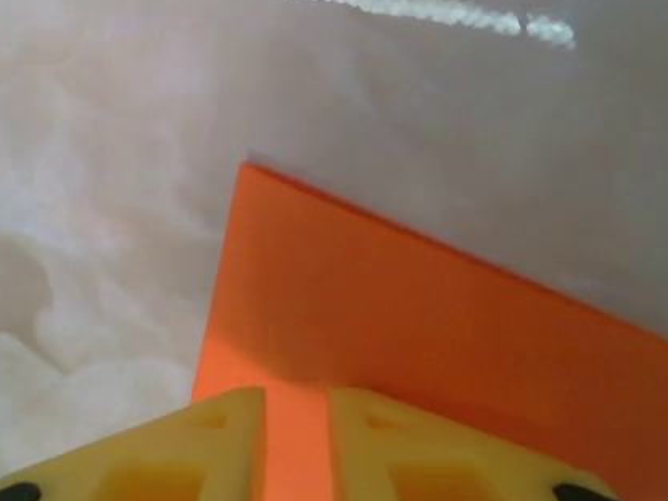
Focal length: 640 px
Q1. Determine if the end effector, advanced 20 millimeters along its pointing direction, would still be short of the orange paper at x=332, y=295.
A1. No.

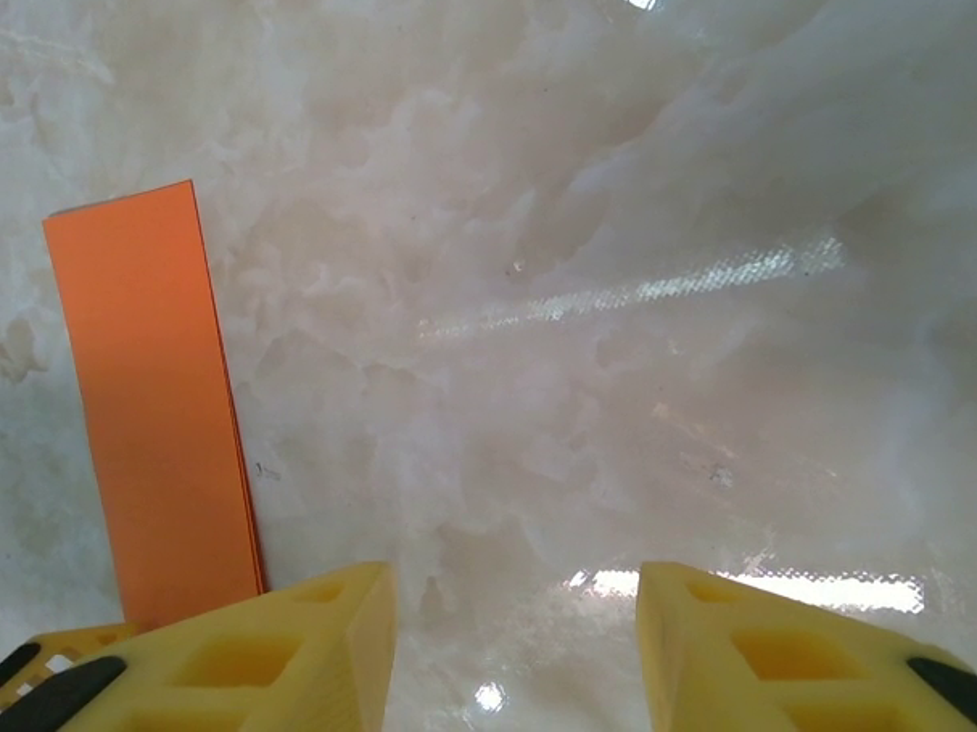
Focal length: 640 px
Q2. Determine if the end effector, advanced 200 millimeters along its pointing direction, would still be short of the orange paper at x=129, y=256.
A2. No.

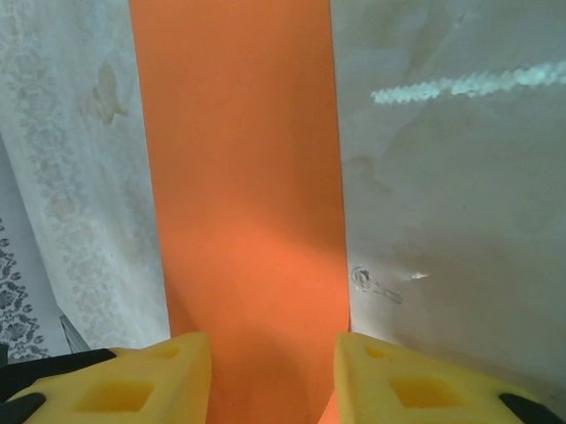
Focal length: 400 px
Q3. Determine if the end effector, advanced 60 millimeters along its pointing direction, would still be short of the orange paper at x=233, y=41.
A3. No.

